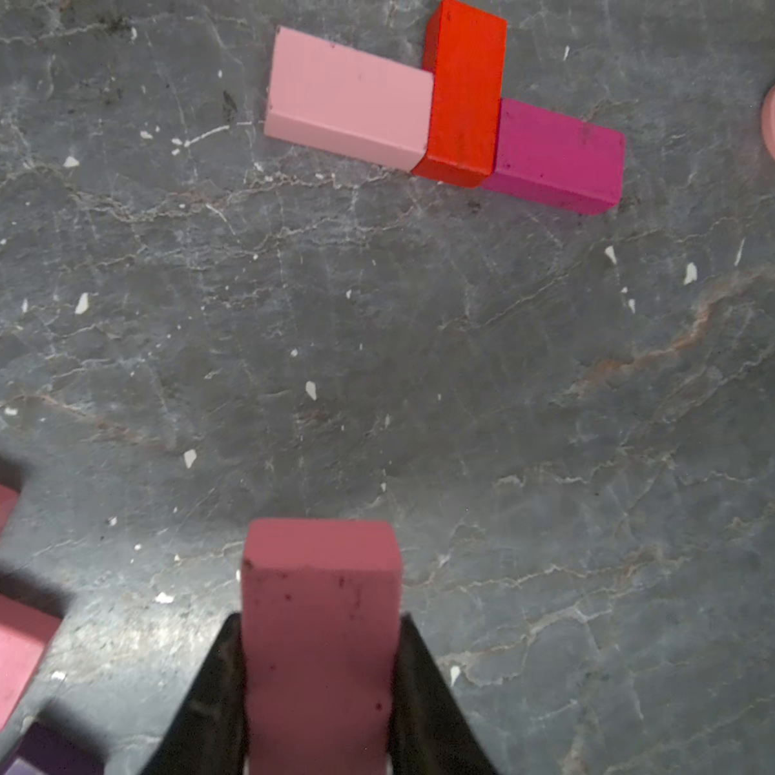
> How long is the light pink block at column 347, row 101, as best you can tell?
2 inches.
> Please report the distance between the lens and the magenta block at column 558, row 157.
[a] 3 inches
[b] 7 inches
[b] 7 inches
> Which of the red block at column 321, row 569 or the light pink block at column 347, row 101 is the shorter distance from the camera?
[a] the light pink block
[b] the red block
[b] the red block
